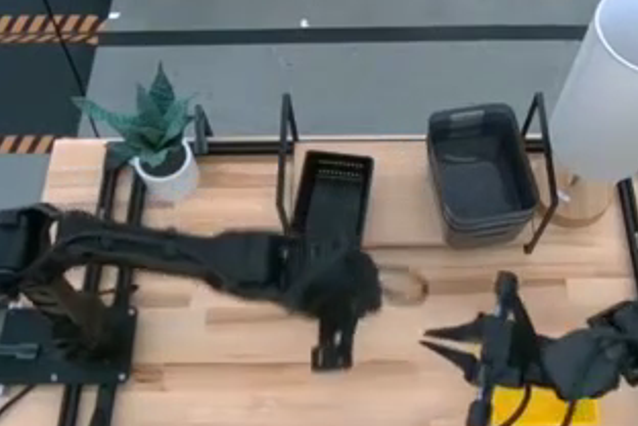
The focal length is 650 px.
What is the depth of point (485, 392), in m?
0.722
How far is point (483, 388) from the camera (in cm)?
71.2
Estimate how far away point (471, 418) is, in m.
0.691
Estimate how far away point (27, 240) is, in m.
0.684
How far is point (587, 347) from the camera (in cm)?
61.9
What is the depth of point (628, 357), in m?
0.660
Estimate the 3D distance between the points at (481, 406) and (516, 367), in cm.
6.2
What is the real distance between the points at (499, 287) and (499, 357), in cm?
10.1
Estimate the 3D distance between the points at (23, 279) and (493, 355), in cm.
48.7
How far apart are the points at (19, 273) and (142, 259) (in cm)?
11.9
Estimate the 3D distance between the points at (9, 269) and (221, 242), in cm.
21.7
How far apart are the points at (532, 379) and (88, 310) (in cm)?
60.4
